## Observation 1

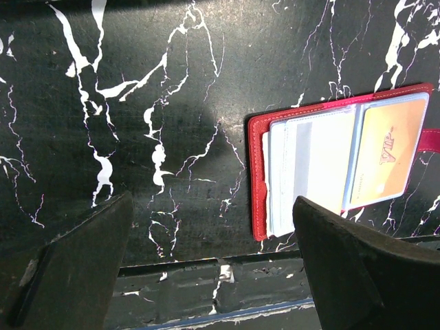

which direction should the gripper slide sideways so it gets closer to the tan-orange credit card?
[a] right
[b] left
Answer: [a] right
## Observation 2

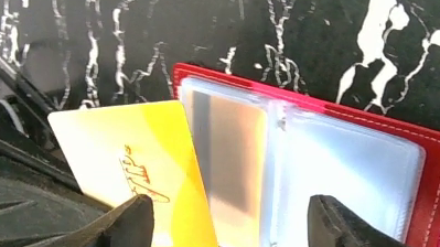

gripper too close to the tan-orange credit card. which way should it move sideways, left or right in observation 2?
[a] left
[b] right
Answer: [b] right
